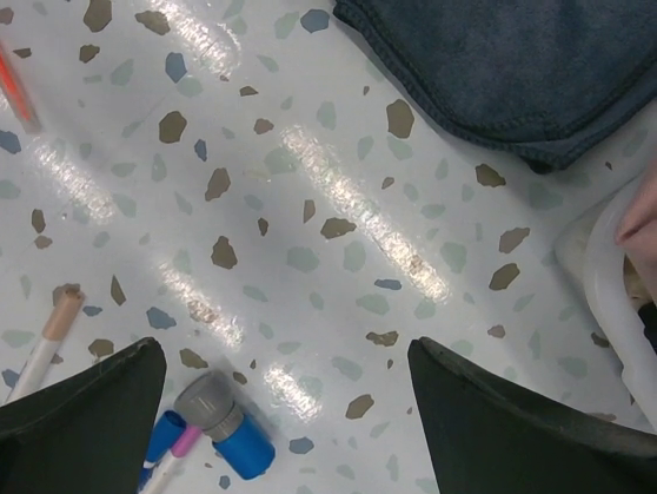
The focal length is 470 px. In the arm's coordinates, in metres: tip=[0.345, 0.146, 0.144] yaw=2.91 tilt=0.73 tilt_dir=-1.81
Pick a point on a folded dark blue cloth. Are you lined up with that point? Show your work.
Folded dark blue cloth: pixel (492, 70)
Going straight down, the gripper lands at: (285, 287)
Gap right in the image ~ 0.112 m
Gap up in the image ~ 0.122 m
Image right, in the arm's axes = (cos(yaw), sin(yaw)) = (cos(2.91), sin(2.91)) = (-0.973, 0.230)
Image up, in the arm's axes = (-sin(yaw), cos(yaw)) = (-0.230, -0.973)
Move = gap right * image right + gap up * image up = 0.112 * (-0.973, 0.230) + 0.122 * (-0.230, -0.973) = (-0.137, -0.093) m
New position = tip + move = (0.345, 0.146) + (-0.137, -0.093) = (0.208, 0.053) m
Length of the move = sqrt((-0.137)**2 + (-0.093)**2) = 0.166 m
Lined up (within 0.02 m)? 0.166 >= 0.02, so no
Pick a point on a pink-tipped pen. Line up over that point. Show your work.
Pink-tipped pen: pixel (168, 462)
Going straight down, the gripper lands at: (285, 287)
Gap right in the image ~ -0.075 m
Gap up in the image ~ -0.115 m
Image right, in the arm's axes = (cos(yaw), sin(yaw)) = (cos(2.91), sin(2.91)) = (-0.973, 0.230)
Image up, in the arm's axes = (-sin(yaw), cos(yaw)) = (-0.230, -0.973)
Move = gap right * image right + gap up * image up = -0.075 * (-0.973, 0.230) + (-0.115) * (-0.230, -0.973) = (0.099, 0.095) m
New position = tip + move = (0.345, 0.146) + (0.099, 0.095) = (0.444, 0.241) m
Length of the move = sqrt(0.099**2 + 0.095**2) = 0.137 m
Lined up before moving (within 0.02 m)? 0.137 >= 0.02, so no
